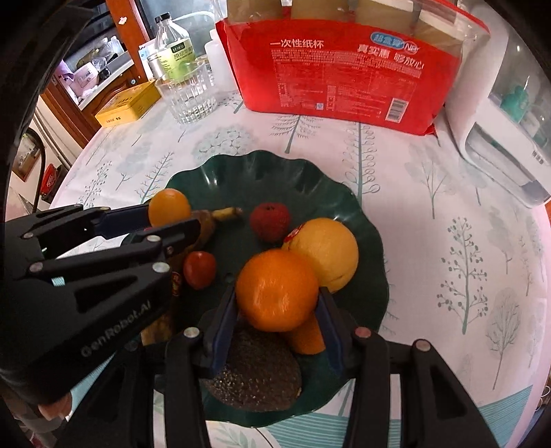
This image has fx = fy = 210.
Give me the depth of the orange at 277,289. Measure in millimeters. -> The camera sees the orange at 277,289 at a depth of 98 millimeters.
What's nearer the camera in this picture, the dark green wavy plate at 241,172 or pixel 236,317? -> Of the dark green wavy plate at 241,172 and pixel 236,317, the shallower in depth is pixel 236,317.
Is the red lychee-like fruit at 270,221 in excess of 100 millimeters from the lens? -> Yes
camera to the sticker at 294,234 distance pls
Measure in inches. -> The sticker at 294,234 has a depth from the camera of 5.6 inches.
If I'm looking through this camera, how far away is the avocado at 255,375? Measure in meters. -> The estimated depth of the avocado at 255,375 from the camera is 0.096 meters.
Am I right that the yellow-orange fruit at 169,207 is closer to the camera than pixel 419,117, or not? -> Yes
